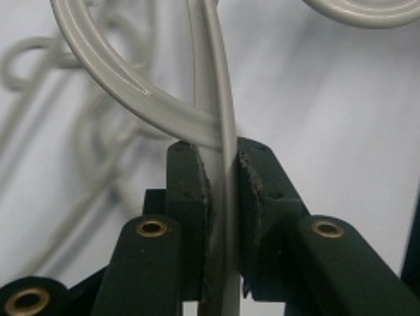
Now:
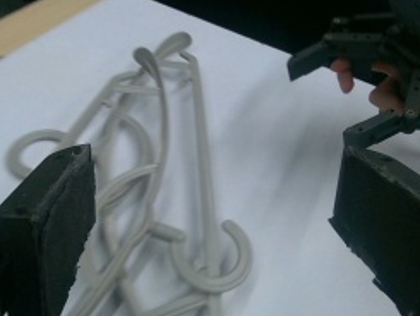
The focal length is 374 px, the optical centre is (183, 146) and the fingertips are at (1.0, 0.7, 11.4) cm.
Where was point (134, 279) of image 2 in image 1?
[131, 176]
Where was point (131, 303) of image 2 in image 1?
[127, 200]
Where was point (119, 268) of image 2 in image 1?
[110, 169]
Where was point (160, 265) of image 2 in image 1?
[155, 162]
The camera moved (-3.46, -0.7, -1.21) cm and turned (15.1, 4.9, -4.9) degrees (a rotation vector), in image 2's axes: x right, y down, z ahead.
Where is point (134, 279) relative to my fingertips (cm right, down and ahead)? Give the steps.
Same point in image 1: (131, 176)
Lens distortion: small
With the camera's turn undone = (131, 176) rotated by (-15.1, -4.9, 4.9) degrees = (87, 275)
Disparity in x = 87 - 134 = -47 px
Pixels from centre = 87 - 183 = -96 px
Depth = (focal length * move right - pixels from centre * move ahead) / disparity = (374 * (-3.46) - (-96) * (-1.21)) / (-47) = (-1294.04 - 116.16) / (-47) = -1410.2 / (-47) = 30.0 cm
Right of the camera = (x - centre x) * depth / focal length = (134 - 183) * 30.0 / 374 = -3.9 cm
Down from the camera = (y - centre y) * depth / focal length = (279 - 146) * 30.0 / 374 = 10.7 cm
Offset = (right, down, depth) - fingertips = (-3.9, 10.7, 30.0) - (1.0, 0.7, 11.4) = (-4.9, 10.0, 18.6) cm
Between the fingers? no
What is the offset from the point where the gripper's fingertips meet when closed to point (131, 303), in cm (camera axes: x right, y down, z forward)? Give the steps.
Same point in image 1: (127, 200)
Lens distortion: small
With the camera's turn undone = (127, 200) rotated by (-15.1, -4.9, 4.9) degrees = (79, 302)
Disparity in x = 79 - 131 = -52 px
Pixels from centre = 79 - 183 = -104 px
Depth = (focal length * move right - pixels from centre * move ahead) / disparity = (374 * (-3.46) - (-104) * (-1.21)) / (-52) = (-1294.04 - 125.84) / (-52) = -1419.88 / (-52) = 27.3 cm
Right of the camera = (x - centre x) * depth / focal length = (131 - 183) * 27.3 / 374 = -3.8 cm
Down from the camera = (y - centre y) * depth / focal length = (303 - 146) * 27.3 / 374 = 11.5 cm
Offset = (right, down, depth) - fingertips = (-3.8, 11.5, 27.3) - (1.0, 0.7, 11.4) = (-4.8, 10.8, 15.9) cm
Between the fingers? no
